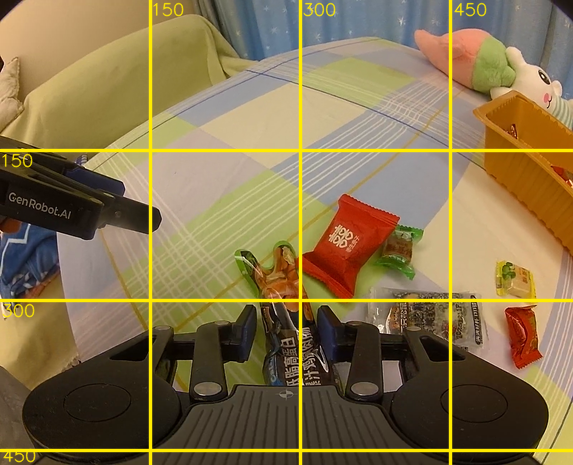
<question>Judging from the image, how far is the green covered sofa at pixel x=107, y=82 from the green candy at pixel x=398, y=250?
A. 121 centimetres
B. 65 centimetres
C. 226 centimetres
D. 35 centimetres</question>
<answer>A.</answer>
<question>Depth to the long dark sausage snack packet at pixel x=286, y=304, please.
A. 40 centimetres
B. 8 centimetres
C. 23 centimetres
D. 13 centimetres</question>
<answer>D.</answer>
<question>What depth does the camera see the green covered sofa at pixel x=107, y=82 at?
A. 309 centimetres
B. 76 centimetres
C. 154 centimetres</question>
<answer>B.</answer>
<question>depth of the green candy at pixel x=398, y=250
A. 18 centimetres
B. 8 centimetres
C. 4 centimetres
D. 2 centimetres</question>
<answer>A.</answer>
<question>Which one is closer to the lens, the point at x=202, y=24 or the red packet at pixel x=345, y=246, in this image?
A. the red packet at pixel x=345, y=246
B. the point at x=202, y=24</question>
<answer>A.</answer>
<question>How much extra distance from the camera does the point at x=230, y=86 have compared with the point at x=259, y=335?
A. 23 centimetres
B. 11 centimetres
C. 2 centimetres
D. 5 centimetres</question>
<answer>A.</answer>
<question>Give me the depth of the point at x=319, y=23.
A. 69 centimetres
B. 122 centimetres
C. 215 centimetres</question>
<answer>A.</answer>
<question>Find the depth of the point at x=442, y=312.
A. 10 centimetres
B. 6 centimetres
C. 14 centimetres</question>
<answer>C.</answer>
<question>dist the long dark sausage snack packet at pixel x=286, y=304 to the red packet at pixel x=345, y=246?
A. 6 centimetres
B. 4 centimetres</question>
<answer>A.</answer>
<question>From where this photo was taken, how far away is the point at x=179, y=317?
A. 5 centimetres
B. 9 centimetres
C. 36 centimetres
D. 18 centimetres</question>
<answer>D.</answer>
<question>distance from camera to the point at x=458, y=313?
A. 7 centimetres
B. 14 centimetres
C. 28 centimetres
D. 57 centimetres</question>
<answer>B.</answer>
